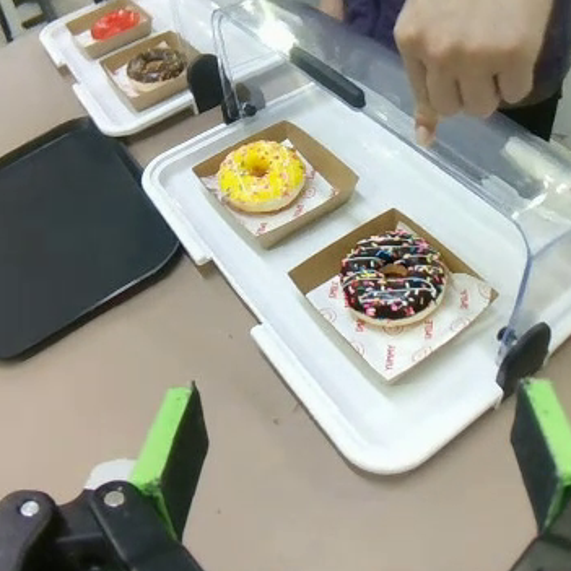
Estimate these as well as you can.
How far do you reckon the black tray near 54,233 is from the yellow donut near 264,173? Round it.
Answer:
The Euclidean distance from the black tray near 54,233 to the yellow donut near 264,173 measures 0.26 m.
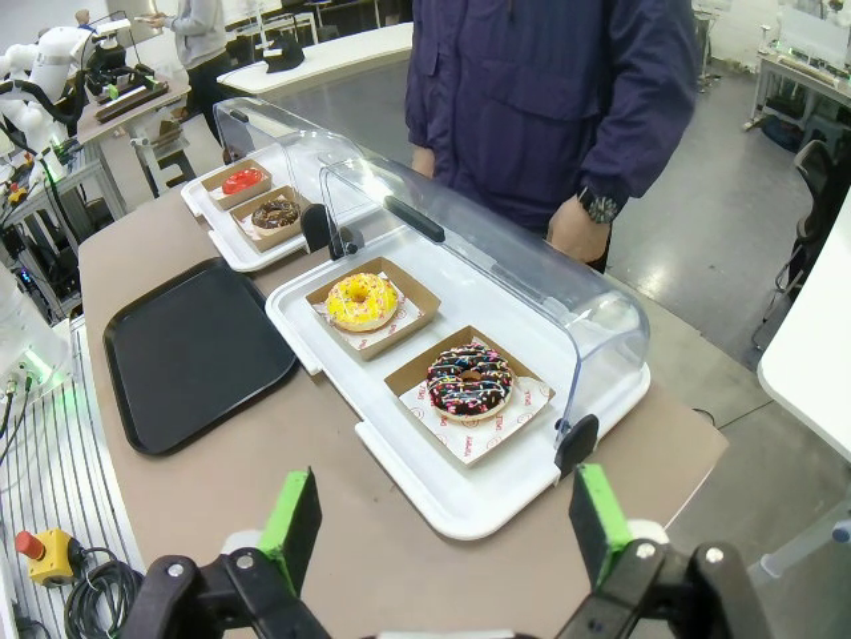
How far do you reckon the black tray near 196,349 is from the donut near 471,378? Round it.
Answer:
The Euclidean distance from the black tray near 196,349 to the donut near 471,378 measures 0.41 m.
